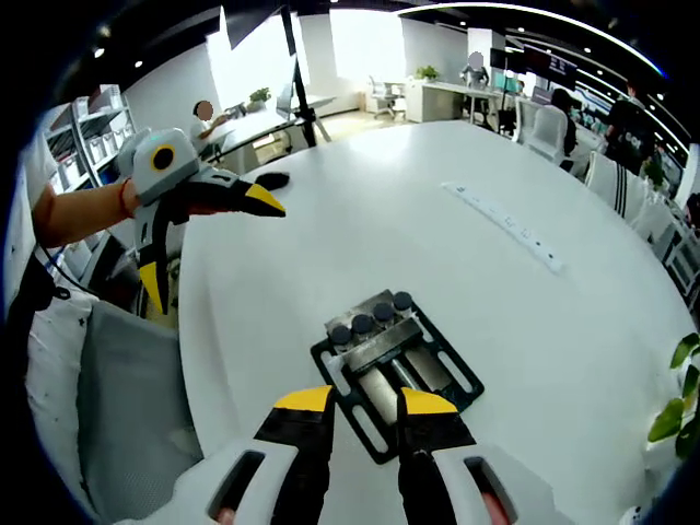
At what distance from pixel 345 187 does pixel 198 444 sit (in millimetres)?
534

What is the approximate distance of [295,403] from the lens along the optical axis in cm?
8.6

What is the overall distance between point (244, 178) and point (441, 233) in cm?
58.3

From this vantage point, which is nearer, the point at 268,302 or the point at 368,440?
the point at 368,440

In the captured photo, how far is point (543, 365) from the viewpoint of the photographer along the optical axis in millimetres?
208

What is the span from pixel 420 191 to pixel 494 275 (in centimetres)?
23.6

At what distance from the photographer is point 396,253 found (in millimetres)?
341

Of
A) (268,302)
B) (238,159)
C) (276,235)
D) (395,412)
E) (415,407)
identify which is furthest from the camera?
(238,159)

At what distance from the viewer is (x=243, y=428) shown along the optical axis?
20.0 centimetres

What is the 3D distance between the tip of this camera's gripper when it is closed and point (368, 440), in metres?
0.114

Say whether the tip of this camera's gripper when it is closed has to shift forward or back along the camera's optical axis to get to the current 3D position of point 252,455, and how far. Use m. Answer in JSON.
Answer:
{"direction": "back", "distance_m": 0.074}

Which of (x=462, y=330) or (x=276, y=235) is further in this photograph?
(x=276, y=235)

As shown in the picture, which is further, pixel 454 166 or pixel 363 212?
pixel 454 166

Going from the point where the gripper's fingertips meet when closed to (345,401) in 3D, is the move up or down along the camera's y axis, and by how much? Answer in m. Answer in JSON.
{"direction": "down", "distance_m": 0.063}

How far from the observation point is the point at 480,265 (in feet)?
1.027

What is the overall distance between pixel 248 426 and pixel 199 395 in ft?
0.291

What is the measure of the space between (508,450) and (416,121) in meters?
4.234

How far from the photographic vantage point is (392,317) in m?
0.207

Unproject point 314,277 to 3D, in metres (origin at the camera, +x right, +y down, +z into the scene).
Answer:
(-0.066, -0.004, 0.326)

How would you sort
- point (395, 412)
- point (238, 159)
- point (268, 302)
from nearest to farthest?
1. point (395, 412)
2. point (268, 302)
3. point (238, 159)

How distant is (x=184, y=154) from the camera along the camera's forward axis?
0.505ft

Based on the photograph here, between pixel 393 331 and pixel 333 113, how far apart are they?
4896 mm

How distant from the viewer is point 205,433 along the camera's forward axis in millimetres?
191

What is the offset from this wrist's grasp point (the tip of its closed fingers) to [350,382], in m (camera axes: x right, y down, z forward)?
(-0.015, 0.046, 0.104)

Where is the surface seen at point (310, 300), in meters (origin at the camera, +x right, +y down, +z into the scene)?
(-0.068, 0.027, 0.303)

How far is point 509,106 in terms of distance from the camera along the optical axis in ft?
8.303

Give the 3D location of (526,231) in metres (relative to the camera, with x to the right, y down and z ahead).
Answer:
(0.314, -0.093, 0.352)
